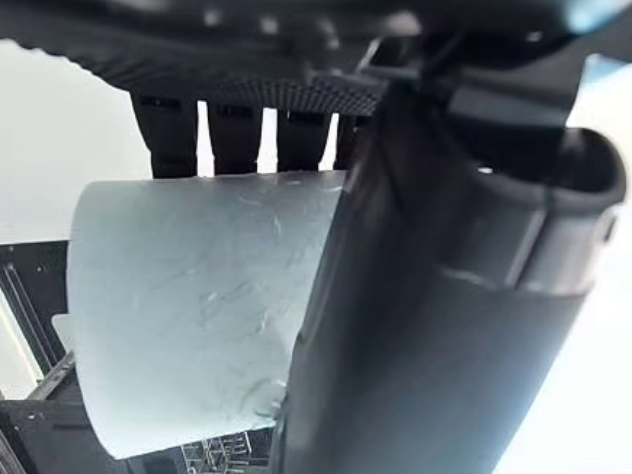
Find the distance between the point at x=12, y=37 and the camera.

0.055m, roughly.

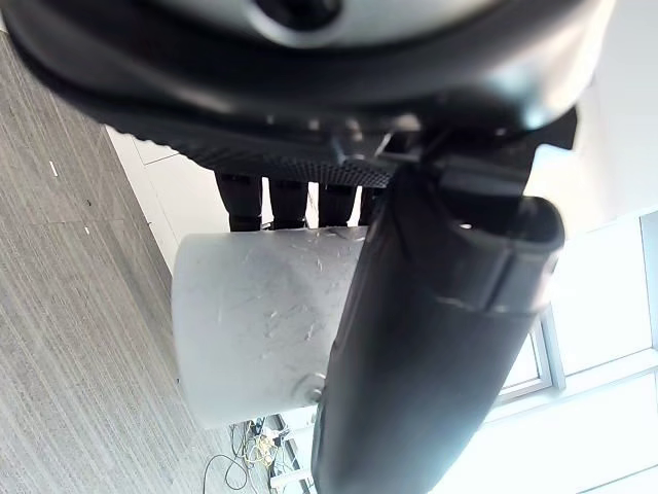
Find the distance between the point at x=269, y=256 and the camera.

0.125m, roughly.

